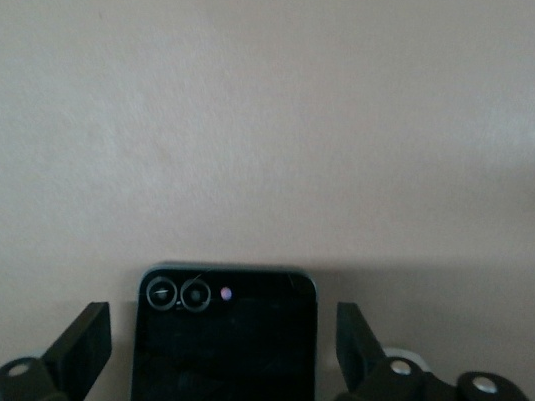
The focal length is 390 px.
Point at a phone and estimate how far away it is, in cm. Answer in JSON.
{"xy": [226, 333], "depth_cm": 15.7}
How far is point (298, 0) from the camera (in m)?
0.183
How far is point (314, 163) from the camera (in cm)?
17.4
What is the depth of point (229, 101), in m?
0.177
